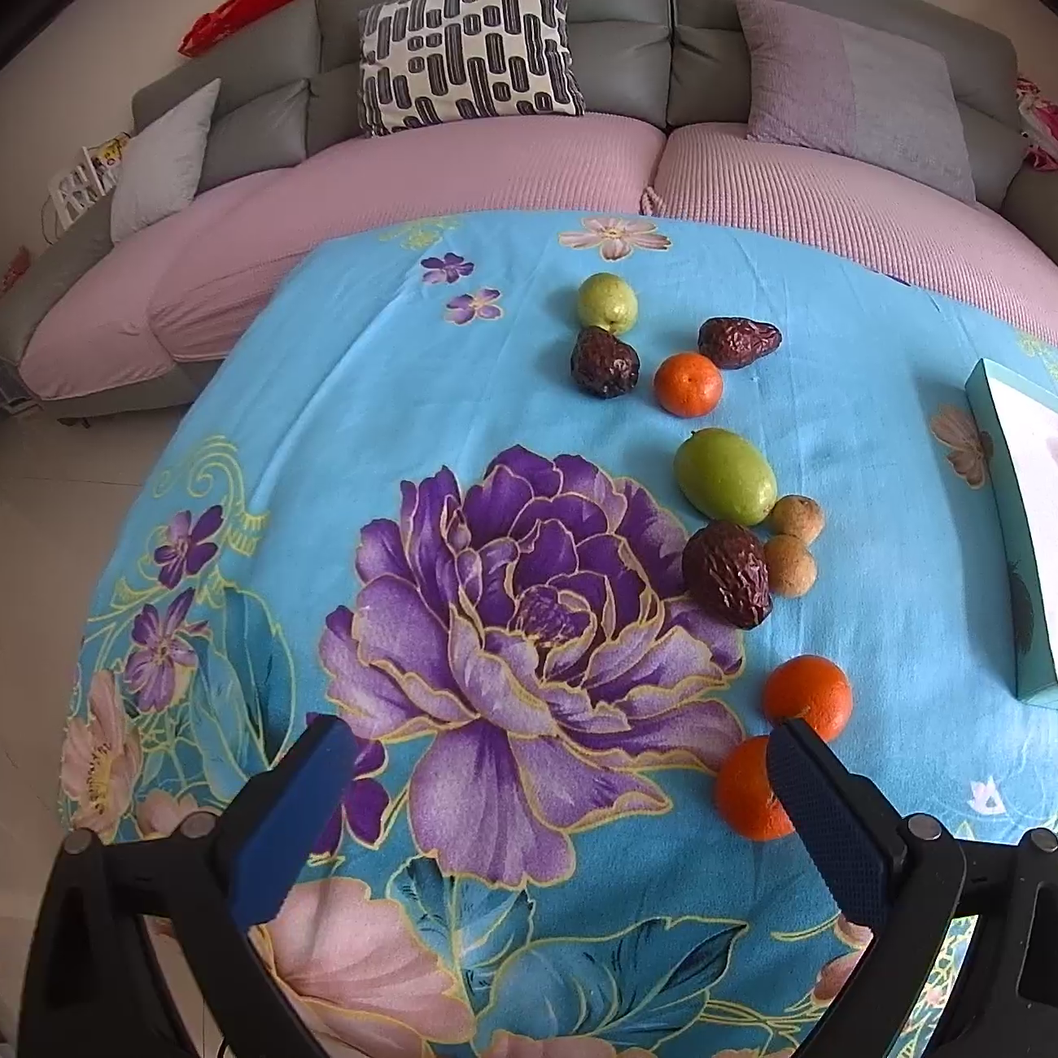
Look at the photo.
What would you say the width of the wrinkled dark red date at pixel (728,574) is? Around 3.4 centimeters, I'd say.
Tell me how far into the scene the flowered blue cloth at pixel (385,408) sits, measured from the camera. The depth is 26.3 centimeters.
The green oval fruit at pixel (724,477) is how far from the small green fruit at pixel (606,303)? Somewhere around 14.1 centimeters.
